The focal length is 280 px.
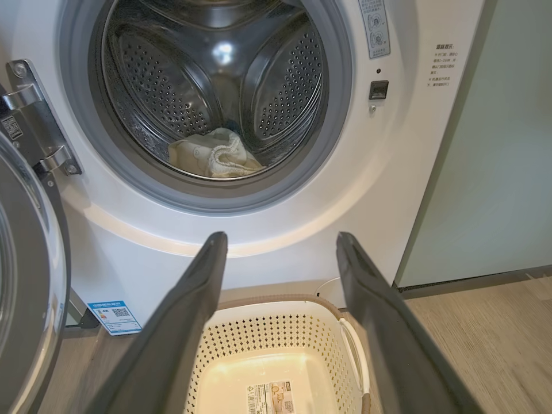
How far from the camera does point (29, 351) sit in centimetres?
23.7

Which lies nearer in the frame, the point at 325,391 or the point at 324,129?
the point at 324,129

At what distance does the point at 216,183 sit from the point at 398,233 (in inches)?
12.30

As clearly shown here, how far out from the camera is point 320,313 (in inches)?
19.30

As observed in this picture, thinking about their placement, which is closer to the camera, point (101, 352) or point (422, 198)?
point (422, 198)

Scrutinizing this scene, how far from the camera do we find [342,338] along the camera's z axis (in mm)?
442

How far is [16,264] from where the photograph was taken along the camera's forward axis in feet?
0.85

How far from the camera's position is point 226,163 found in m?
0.52

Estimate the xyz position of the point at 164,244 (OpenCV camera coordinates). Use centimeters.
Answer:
(-17.4, 5.9, 44.2)

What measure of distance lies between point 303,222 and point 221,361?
327 mm

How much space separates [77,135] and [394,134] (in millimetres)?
387

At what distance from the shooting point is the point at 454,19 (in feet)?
0.89

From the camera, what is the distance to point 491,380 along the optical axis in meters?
0.49

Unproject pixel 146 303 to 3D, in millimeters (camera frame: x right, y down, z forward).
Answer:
(-238, 178, 525)

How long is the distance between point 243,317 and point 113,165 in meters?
0.33

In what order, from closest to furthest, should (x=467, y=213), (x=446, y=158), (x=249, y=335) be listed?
(x=446, y=158)
(x=467, y=213)
(x=249, y=335)

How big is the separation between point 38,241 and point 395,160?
1.301 ft

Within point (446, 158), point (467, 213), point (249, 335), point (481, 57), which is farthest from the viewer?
point (249, 335)

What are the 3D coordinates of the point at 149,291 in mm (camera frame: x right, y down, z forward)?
(-224, 149, 503)

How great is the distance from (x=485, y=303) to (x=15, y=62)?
2.945 feet

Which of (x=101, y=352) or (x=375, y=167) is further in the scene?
(x=101, y=352)

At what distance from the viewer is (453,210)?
446 millimetres

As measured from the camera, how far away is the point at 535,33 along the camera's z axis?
0.941ft
